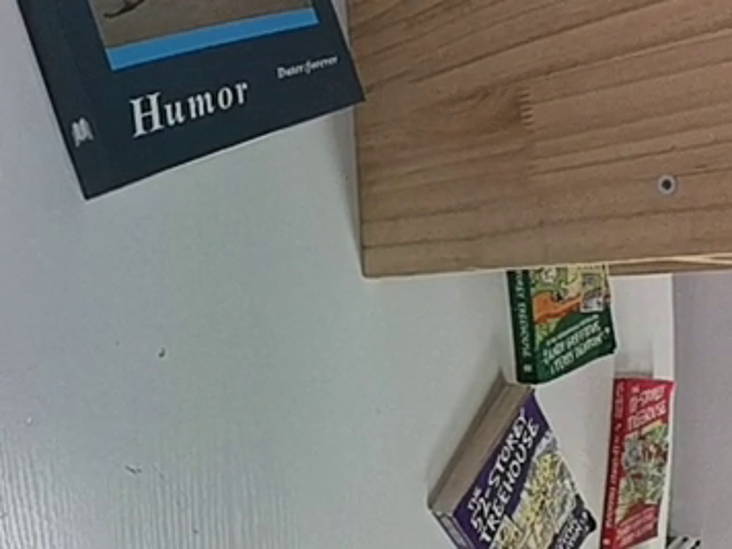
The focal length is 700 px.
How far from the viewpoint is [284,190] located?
0.417 m

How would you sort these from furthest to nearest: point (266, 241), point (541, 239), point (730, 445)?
point (730, 445)
point (266, 241)
point (541, 239)

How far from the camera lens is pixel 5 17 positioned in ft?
0.962

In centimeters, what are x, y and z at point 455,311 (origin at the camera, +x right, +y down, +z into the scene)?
(6.8, 2.8, 53.2)

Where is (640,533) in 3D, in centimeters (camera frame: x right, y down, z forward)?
(33.5, 30.5, 76.2)

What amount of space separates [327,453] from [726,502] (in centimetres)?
74.8

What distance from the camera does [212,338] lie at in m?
0.372

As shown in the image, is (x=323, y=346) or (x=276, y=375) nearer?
(x=276, y=375)

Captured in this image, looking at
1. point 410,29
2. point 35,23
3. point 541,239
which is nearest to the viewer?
point 35,23

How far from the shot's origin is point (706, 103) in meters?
0.303

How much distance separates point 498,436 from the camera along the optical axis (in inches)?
20.75

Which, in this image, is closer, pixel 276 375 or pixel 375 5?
pixel 276 375

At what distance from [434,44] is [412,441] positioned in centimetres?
26.8

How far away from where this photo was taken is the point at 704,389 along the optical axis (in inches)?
36.04

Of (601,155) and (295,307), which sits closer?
(601,155)

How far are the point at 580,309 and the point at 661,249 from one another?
1.031 ft

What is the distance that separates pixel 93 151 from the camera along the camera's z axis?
0.299 metres

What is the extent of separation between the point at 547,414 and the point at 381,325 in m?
0.246

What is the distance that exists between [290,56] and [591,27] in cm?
16.4

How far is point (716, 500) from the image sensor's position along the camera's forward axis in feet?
2.956

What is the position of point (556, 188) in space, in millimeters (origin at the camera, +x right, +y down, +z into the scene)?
(101, -46, 362)

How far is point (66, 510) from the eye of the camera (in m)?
0.303

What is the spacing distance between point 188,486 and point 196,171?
0.560 ft
